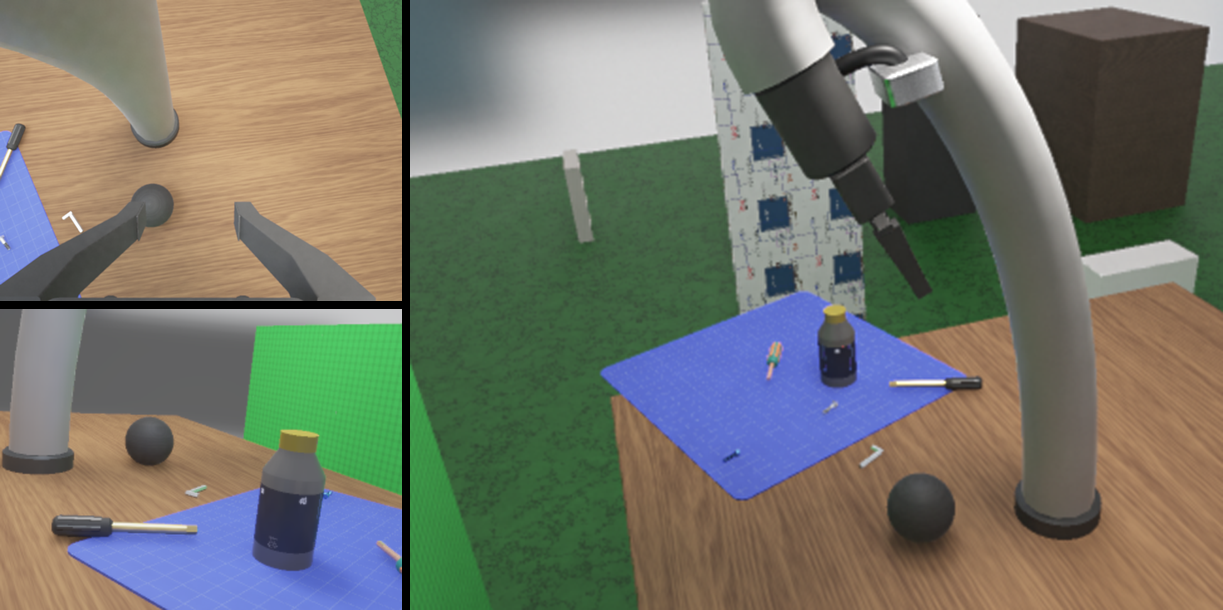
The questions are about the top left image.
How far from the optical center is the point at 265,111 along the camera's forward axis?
52.1cm

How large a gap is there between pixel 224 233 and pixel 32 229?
1.076ft

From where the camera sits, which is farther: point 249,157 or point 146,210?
point 249,157

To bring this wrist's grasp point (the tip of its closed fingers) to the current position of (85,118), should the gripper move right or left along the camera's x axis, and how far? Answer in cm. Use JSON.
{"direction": "left", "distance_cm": 21.5}

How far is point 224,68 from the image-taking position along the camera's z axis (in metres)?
0.541

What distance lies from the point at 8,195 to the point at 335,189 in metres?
0.589

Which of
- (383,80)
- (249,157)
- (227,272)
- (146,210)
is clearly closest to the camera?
(146,210)

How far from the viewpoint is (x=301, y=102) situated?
20.86 inches

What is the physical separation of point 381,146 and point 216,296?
0.421m

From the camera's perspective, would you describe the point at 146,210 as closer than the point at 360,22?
Yes

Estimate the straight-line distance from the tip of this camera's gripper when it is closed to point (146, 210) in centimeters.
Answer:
26.8

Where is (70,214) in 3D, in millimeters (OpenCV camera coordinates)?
(-226, 111, 451)

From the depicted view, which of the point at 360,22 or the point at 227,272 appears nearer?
the point at 227,272

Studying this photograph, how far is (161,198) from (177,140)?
0.435 feet

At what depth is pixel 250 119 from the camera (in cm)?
51.5

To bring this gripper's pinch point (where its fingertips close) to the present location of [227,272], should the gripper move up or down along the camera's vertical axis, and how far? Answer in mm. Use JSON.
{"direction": "down", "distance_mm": 173}

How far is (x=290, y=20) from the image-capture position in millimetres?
578

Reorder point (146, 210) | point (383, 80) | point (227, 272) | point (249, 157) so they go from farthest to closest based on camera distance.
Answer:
1. point (383, 80)
2. point (249, 157)
3. point (227, 272)
4. point (146, 210)

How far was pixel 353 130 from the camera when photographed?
0.519 m

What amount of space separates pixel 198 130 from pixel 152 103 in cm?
22.5

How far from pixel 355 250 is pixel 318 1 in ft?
1.742

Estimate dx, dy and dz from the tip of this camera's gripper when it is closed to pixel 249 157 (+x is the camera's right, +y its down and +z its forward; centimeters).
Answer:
(9.9, -2.1, 35.1)

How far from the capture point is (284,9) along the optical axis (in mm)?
585

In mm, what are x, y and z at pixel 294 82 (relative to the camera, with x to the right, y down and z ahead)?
(193, -141, 540)

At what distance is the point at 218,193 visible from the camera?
477 millimetres

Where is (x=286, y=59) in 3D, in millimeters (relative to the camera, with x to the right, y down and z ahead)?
(180, -192, 553)

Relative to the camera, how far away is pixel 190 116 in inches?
20.13
